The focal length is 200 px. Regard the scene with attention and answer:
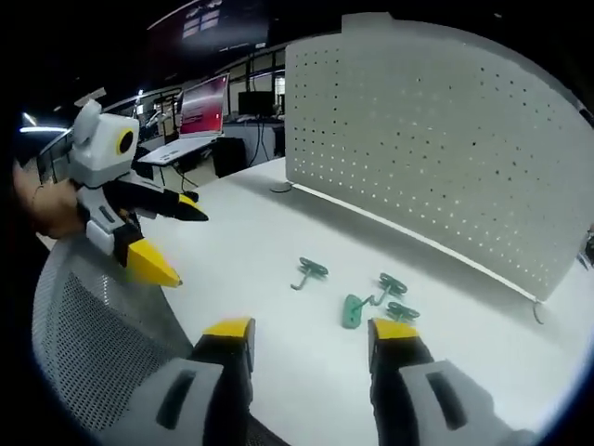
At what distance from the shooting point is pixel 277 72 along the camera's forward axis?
3.44 meters

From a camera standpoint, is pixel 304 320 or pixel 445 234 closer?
pixel 304 320

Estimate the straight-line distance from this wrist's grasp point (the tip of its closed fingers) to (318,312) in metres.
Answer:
0.10

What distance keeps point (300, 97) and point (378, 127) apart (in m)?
0.19

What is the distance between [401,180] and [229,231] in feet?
1.07

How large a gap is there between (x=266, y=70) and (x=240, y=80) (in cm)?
97.0

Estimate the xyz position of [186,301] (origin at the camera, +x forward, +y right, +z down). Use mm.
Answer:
(217, -168, 101)

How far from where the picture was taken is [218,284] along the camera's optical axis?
0.811 feet

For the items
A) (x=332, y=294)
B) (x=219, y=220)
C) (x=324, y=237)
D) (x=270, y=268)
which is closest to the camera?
(x=332, y=294)

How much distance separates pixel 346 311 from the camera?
21.5 cm

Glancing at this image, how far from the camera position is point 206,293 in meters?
0.23

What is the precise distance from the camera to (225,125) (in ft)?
7.60

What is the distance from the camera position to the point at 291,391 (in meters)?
0.14

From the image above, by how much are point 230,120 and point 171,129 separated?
2169mm

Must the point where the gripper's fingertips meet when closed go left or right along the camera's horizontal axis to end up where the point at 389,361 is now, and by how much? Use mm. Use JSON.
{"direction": "right", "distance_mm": 21}

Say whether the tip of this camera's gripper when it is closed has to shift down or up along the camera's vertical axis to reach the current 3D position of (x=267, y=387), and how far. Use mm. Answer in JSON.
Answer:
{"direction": "down", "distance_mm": 102}

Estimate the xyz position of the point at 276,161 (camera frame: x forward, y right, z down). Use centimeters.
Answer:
(69.6, -12.2, -24.9)

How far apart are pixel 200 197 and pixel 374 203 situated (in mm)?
430

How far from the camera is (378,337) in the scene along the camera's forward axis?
0.253 feet

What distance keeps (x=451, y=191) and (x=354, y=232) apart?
192mm

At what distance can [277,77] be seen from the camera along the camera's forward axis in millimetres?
3507

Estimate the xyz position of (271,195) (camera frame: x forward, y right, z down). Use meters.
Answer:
(0.463, -0.090, -0.078)

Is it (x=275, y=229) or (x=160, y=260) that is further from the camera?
(x=275, y=229)

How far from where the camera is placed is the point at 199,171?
282.6 centimetres

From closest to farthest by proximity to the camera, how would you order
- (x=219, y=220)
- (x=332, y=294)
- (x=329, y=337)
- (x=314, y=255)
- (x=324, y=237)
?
(x=329, y=337) < (x=332, y=294) < (x=314, y=255) < (x=324, y=237) < (x=219, y=220)

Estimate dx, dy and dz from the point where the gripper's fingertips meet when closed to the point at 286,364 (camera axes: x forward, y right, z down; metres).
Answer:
(0.039, -0.035, 0.086)

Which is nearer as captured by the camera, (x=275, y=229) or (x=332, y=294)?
(x=332, y=294)
